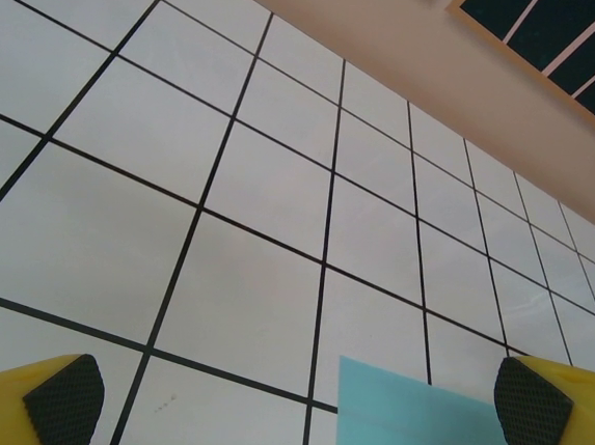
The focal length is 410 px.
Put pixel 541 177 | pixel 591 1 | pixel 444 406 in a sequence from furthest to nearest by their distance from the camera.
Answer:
pixel 541 177, pixel 591 1, pixel 444 406

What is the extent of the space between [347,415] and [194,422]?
0.317 feet

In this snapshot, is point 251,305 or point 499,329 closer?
point 251,305

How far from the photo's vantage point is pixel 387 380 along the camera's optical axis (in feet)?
0.92

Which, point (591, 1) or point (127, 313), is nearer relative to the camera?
point (127, 313)

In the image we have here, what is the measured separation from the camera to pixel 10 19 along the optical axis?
27.3 cm

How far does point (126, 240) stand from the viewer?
9.27 inches

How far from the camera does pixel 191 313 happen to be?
9.17 inches

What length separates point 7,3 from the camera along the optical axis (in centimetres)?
27.9

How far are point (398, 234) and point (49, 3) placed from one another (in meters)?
0.33

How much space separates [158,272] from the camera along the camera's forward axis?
0.24 m

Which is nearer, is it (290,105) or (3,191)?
(3,191)

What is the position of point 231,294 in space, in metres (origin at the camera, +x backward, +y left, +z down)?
(-0.253, 0.041, 0.044)

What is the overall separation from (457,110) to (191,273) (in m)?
0.45

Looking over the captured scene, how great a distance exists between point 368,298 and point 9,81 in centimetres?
27.9

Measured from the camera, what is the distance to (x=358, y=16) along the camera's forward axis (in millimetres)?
474

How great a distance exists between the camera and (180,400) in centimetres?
20.6

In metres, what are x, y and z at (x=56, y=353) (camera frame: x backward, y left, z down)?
(-0.188, 0.113, 0.061)

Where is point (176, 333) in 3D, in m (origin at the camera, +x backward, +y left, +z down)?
(-0.223, 0.066, 0.061)

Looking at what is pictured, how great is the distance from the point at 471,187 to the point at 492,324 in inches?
7.27

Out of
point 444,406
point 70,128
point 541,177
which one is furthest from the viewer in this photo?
point 541,177

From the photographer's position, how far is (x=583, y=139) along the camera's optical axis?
56.7 cm

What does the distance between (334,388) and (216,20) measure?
34.9 cm
